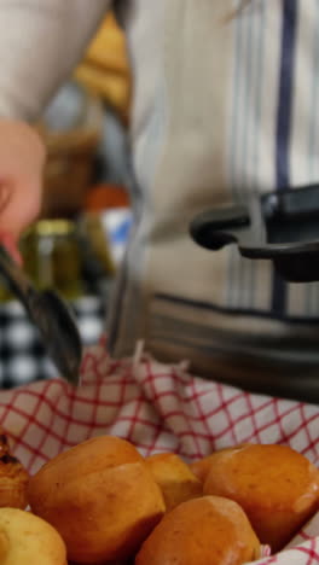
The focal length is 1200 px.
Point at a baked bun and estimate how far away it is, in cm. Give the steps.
Location: (208, 462)
Edges: (192, 472), (249, 443)
Span in pixels = sqrt((249 - 192)**2 + (472 - 443)**2) = 64 px
True span ~ 3.8 cm
Distance = focal length * true span / span in pixels = 1200 * 3.8 / 64 = 71.2 cm
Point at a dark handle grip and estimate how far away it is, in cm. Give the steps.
Location: (219, 226)
Edges: (192, 238), (248, 213)
Span in pixels = sqrt((248 - 192)**2 + (238 - 213)**2) = 61 px
True span ~ 3.8 cm
Distance = focal length * true span / span in pixels = 1200 * 3.8 / 61 = 74.8 cm
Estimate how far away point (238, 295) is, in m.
0.934
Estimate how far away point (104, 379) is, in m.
0.829
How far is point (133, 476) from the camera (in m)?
0.645
